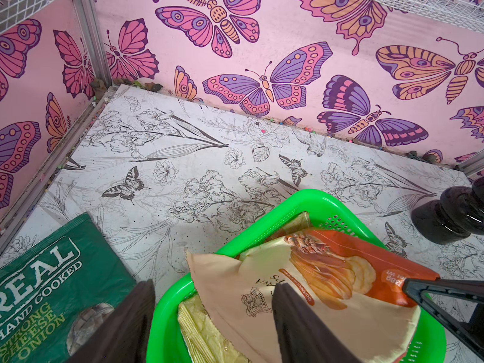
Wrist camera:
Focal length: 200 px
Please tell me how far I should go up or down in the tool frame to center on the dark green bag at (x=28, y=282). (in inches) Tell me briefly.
You'd move 7.0 inches down.
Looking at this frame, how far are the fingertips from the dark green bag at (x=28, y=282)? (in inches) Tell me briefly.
Something like 14.0 inches.
